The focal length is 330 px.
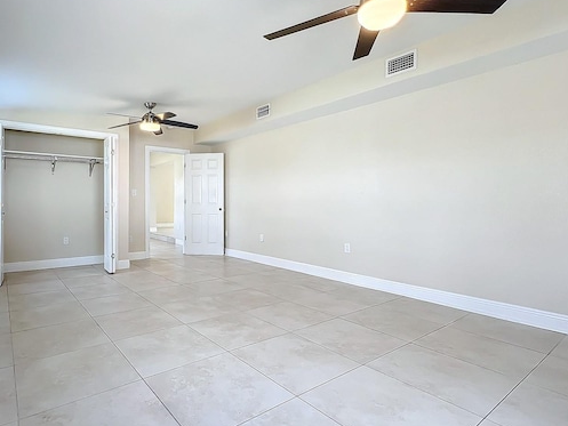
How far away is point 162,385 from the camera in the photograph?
199 cm

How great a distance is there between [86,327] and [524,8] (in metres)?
4.48

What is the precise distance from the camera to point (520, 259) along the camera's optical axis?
10.5 ft

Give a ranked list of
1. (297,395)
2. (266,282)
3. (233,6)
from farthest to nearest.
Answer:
(266,282) > (233,6) > (297,395)

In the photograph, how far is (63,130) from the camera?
16.4 feet

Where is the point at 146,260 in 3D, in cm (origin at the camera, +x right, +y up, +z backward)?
(-259, -89, -613)

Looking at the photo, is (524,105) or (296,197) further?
(296,197)

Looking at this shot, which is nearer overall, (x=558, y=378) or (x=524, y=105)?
(x=558, y=378)

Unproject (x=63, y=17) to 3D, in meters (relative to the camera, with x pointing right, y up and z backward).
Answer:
(-1.77, 1.57, -2.51)

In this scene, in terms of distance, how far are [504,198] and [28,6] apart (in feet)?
14.2

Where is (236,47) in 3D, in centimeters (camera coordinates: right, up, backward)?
(-47, 160, -313)

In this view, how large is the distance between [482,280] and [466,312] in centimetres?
36

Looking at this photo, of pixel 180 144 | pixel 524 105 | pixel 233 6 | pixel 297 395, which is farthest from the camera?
pixel 180 144

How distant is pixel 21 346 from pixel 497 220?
424 centimetres

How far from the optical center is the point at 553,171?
9.82ft

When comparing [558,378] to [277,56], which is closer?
[558,378]

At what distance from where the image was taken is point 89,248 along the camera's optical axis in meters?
5.85

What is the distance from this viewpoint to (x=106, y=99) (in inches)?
177

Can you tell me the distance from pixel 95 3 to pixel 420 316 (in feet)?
12.6

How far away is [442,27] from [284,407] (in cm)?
324

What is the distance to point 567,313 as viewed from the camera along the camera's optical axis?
9.76 feet

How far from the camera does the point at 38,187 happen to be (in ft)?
17.4

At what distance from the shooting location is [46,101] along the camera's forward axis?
4432mm
